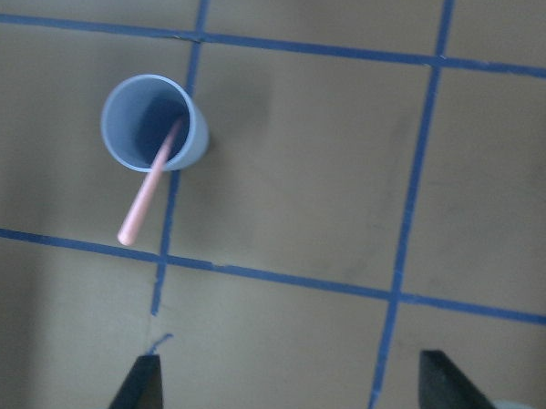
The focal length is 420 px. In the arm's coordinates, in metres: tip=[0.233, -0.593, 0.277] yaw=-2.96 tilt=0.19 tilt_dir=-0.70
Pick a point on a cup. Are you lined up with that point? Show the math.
Cup: at (146, 104)
Going straight down, the gripper lands at: (302, 273)
Error right in the picture ≈ -0.138 m
Error up in the picture ≈ 0.165 m
Picture right, in the arm's axes = (cos(yaw), sin(yaw)) = (cos(-2.96), sin(-2.96)) = (-0.984, -0.181)
Picture up, in the arm's axes = (-sin(yaw), cos(yaw)) = (0.181, -0.984)
Move = error right × picture right + error up × picture up = -0.138 × (-0.984, -0.181) + 0.165 × (0.181, -0.984) = (0.166, -0.137) m
New position = tip + move = (0.233, -0.593) + (0.166, -0.137) = (0.399, -0.730) m
Distance to move = √(0.166² + (-0.137)²) = 0.215 m
Lined up (within 0.02 m)? 0.215 ≥ 0.02, so no
